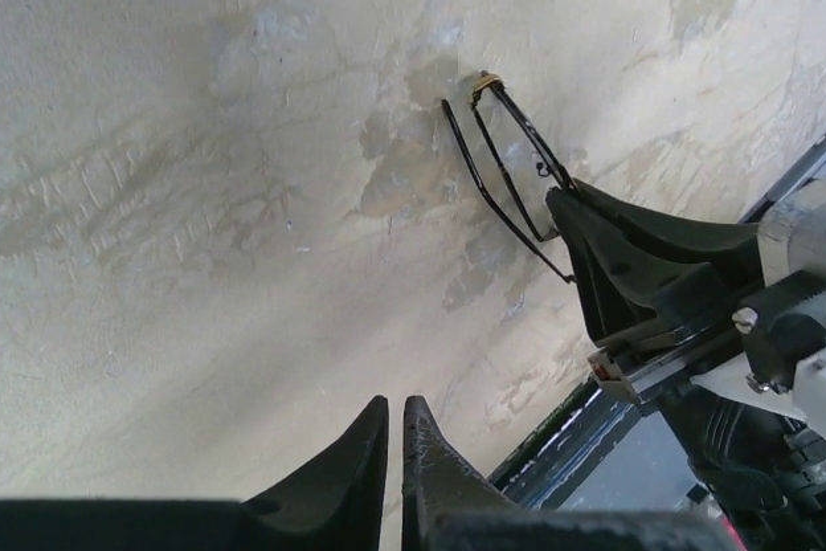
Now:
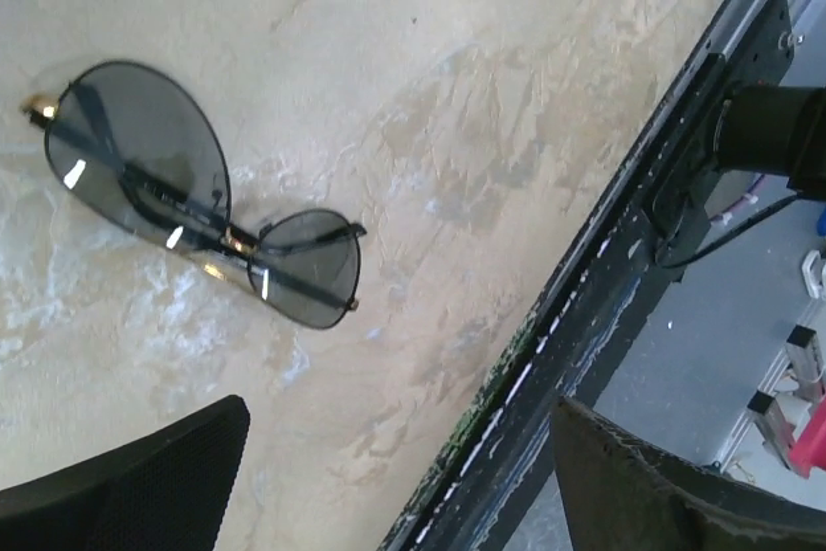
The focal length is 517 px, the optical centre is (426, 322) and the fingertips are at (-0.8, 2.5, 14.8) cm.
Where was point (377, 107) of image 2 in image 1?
[636, 145]
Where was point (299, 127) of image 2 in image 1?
[603, 136]
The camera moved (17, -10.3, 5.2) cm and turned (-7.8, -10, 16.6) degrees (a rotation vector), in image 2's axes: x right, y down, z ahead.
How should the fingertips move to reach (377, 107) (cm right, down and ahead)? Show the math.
Same point in image 1: (636, 145)
Lens distortion: small
Without the rotation = (636, 145) rotated by (7.8, 10, -16.6) degrees = (686, -34)
Parallax in x = 686 - 377 = 309 px
Pixels from centre = 686 - 426 = 260 px
Depth = (focal length * move right - pixels from centre * move ahead) / parallax = (517 * 17 - 260 * 5.2) / 309 = (8789 - 1352) / 309 = 7437 / 309 = 24.1 cm
Right of the camera = (x - centre x) * depth / focal length = (377 - 426) * 24.1 / 517 = -2.3 cm
Down from the camera = (y - centre y) * depth / focal length = (107 - 322) * 24.1 / 517 = -10.0 cm
Offset = (right, down, depth) - fingertips = (-2.3, -10.0, 24.1) - (-0.8, 2.5, 14.8) = (-1.5, -12.5, 9.3) cm
Would the fingertips close on that exact spot? no
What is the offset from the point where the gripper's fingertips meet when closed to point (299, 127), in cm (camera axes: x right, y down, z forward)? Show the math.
Same point in image 1: (603, 136)
Lens distortion: small
Without the rotation = (603, 136) rotated by (7.8, 10, -16.6) degrees = (644, -29)
Parallax in x = 644 - 299 = 345 px
Pixels from centre = 644 - 426 = 218 px
Depth = (focal length * move right - pixels from centre * move ahead) / parallax = (517 * 17 - 218 * 5.2) / 345 = (8789 - 1133.6) / 345 = 7655.4 / 345 = 22.2 cm
Right of the camera = (x - centre x) * depth / focal length = (299 - 426) * 22.2 / 517 = -5.5 cm
Down from the camera = (y - centre y) * depth / focal length = (127 - 322) * 22.2 / 517 = -8.4 cm
Offset = (right, down, depth) - fingertips = (-5.5, -8.4, 22.2) - (-0.8, 2.5, 14.8) = (-4.7, -10.9, 7.4) cm
Would the fingertips close on that exact spot? no
